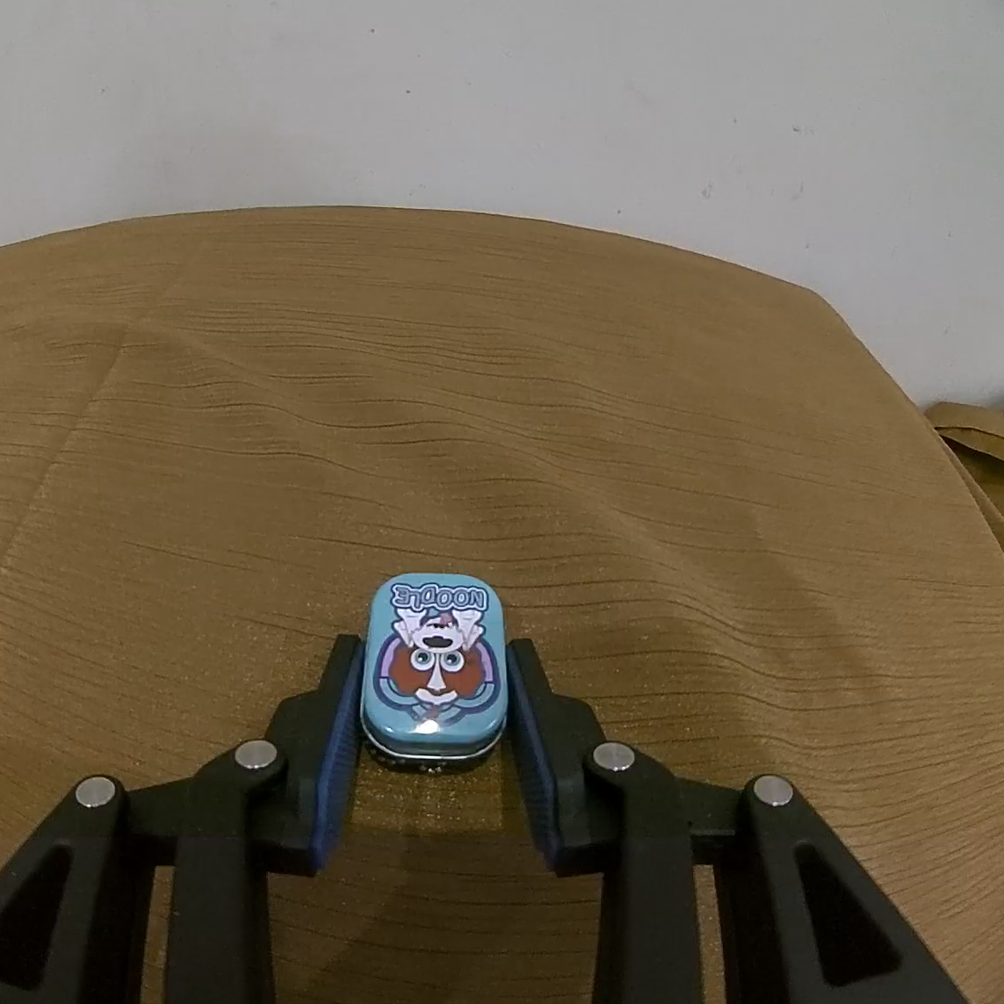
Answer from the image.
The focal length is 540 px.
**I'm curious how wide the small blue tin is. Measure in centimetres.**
2.7 cm

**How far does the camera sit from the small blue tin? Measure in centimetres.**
10.2 cm

